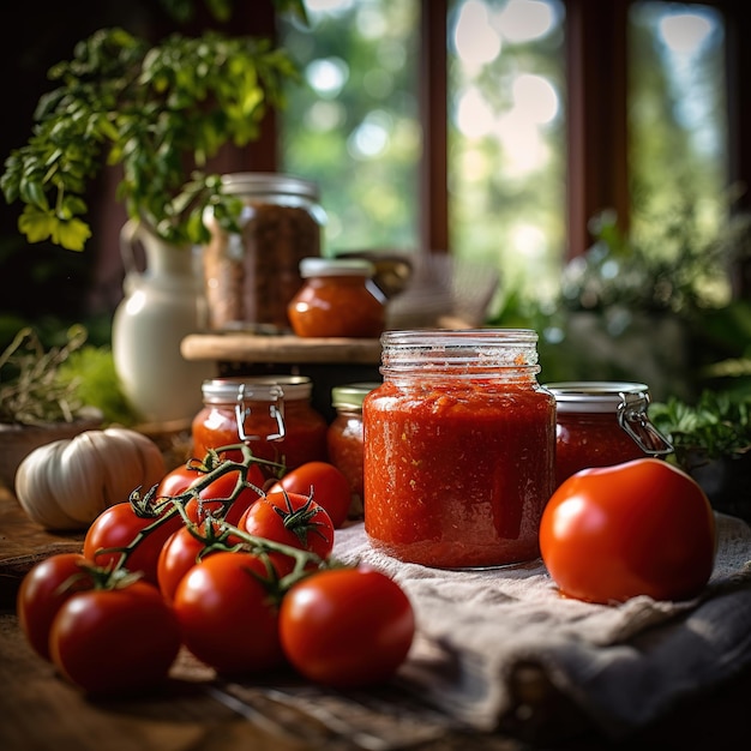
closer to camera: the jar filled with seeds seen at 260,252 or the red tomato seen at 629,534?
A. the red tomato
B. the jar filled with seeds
A.
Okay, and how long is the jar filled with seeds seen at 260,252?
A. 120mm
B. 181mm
A.
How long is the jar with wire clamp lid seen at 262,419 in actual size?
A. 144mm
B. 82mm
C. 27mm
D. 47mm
B.
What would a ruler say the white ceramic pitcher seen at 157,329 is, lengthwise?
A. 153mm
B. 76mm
A.
